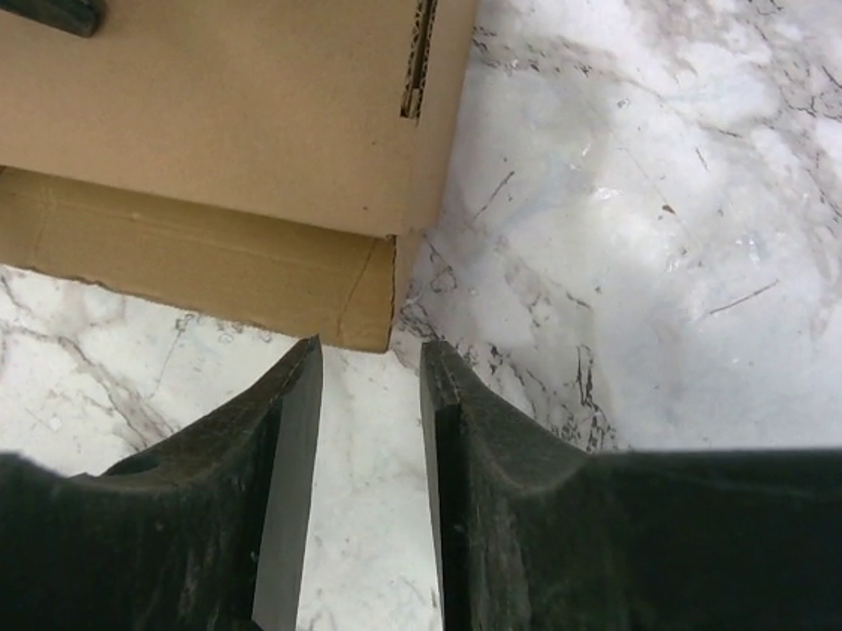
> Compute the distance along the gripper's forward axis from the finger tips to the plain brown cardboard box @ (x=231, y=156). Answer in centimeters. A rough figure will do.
5
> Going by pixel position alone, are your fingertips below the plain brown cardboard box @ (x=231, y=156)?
yes
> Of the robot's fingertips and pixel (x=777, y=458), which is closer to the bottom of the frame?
pixel (x=777, y=458)
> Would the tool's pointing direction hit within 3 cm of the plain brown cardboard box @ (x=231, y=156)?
no
